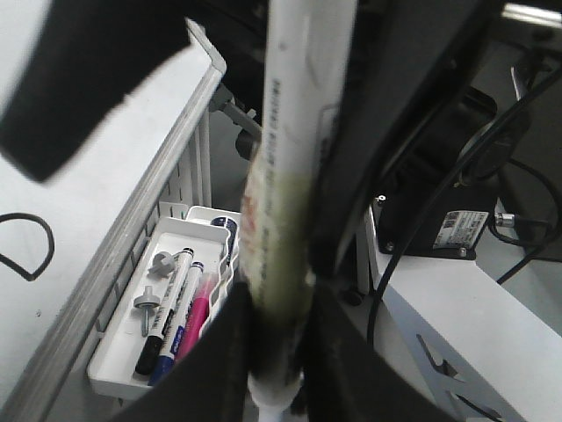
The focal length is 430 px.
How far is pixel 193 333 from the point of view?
1.370 ft

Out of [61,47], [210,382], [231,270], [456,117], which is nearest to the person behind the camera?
[210,382]

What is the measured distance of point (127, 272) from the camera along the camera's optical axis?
440 millimetres

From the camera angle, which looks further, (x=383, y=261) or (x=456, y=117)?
(x=383, y=261)

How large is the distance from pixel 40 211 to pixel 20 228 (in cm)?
1.7

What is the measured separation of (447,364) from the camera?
1.377 feet

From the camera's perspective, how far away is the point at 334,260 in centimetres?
8.8

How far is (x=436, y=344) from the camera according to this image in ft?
1.320

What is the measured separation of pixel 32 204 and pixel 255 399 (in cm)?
20.1

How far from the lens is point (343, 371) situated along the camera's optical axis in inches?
2.95

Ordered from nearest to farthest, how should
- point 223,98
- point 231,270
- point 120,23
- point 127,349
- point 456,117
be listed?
point 120,23 → point 456,117 → point 127,349 → point 231,270 → point 223,98

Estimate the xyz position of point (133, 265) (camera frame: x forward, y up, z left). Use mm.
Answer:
(454, -76, 154)

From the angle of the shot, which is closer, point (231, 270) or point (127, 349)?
point (127, 349)

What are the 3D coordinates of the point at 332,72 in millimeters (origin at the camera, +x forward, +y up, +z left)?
(74, 20, -9)

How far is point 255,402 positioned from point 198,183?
1.826 ft

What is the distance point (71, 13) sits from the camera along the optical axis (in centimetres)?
16.4

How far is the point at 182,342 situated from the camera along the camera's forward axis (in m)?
0.410

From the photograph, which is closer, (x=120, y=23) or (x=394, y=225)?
(x=120, y=23)

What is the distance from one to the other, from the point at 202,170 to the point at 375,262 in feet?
1.097

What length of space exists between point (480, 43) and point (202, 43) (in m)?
0.476

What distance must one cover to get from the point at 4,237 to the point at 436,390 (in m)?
0.399

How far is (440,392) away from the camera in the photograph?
0.428 metres

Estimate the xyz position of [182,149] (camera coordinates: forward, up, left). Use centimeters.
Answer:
(38.8, 4.0, 8.9)
